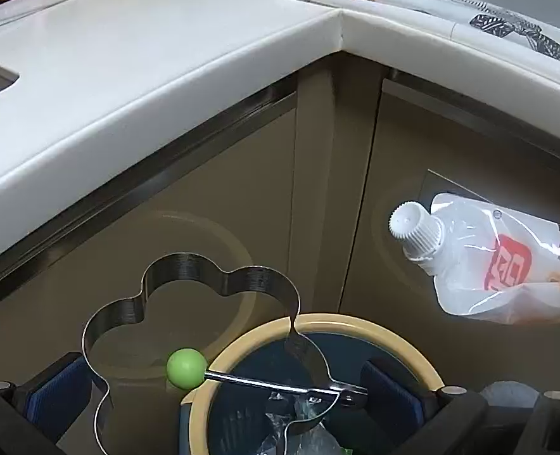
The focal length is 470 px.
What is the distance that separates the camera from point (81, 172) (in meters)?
0.242

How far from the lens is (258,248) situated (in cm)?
47.6

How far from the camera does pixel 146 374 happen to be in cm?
41.9

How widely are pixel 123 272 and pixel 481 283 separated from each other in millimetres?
241

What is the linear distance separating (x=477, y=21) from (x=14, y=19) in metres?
0.451

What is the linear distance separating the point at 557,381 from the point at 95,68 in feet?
1.803

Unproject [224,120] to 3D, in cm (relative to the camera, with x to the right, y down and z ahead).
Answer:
(-4.0, -7.9, 34.1)

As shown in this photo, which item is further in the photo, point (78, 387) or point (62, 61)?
point (62, 61)

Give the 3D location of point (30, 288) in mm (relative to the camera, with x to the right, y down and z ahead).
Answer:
(-152, 37, 258)

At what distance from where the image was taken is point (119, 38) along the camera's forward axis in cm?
33.8

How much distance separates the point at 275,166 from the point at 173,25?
0.158m

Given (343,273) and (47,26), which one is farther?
(343,273)

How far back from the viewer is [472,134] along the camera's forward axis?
1.283ft

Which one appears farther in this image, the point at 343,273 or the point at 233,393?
the point at 343,273

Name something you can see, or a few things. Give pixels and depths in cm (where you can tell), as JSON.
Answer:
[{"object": "trash bin", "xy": [367, 326], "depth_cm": 55.6}, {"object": "flower-shaped egg ring", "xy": [139, 314]}]

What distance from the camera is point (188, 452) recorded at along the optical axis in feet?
1.409

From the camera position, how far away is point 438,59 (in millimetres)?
351

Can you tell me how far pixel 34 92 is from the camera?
0.900 feet
